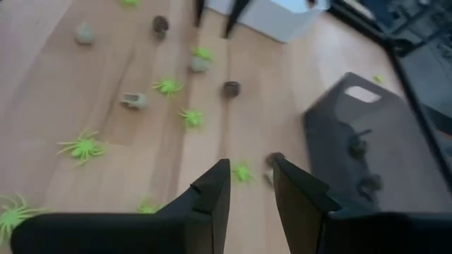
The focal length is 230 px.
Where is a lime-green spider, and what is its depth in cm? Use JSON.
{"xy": [85, 147], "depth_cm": 18.4}
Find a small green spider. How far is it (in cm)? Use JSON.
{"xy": [168, 87], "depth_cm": 24.7}
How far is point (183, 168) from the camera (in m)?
0.217
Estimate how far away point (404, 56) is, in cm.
64.5
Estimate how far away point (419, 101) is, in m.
0.548
